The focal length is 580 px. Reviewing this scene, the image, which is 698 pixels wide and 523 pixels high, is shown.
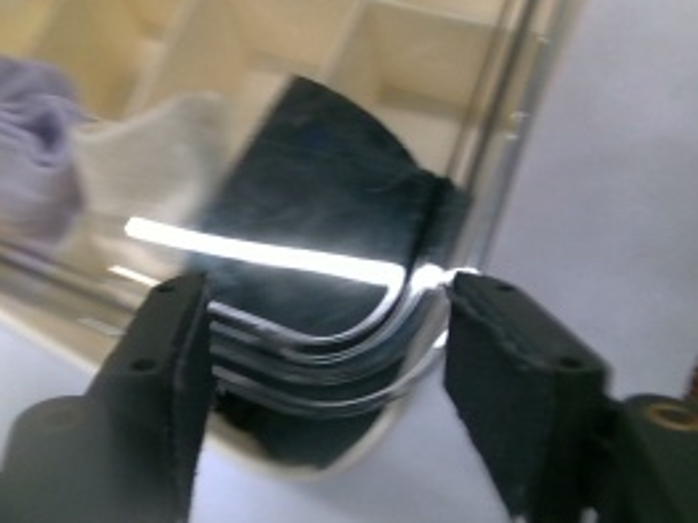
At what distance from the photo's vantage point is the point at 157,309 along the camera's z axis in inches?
3.38

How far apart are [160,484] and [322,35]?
17.0 centimetres

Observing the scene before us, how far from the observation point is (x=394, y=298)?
0.12m

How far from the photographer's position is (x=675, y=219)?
190mm

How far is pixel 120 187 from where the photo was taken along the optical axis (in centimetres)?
15.6

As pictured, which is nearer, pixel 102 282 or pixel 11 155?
pixel 11 155

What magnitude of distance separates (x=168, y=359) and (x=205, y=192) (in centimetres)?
8.9

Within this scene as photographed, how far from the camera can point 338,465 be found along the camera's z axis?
0.11 metres

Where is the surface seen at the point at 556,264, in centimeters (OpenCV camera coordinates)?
(6.5, 0.1, 19.2)

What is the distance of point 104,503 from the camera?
0.05 m

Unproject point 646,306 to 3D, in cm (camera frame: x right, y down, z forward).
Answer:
(8.8, 1.4, 18.5)

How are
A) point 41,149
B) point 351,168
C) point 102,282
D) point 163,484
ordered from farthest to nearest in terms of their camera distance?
point 102,282
point 41,149
point 351,168
point 163,484

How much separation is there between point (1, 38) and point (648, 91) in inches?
10.25

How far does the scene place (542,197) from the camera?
199 mm

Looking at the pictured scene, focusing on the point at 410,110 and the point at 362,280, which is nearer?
the point at 362,280

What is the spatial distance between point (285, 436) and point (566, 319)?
107mm

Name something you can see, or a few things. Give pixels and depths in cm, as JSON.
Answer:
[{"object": "soft white cloth", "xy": [155, 149], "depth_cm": 14.6}, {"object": "dark folded cloth", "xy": [327, 189], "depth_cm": 13.1}, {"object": "rolled lilac cloth", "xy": [14, 128], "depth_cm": 15.9}]

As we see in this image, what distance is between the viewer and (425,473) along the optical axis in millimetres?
181
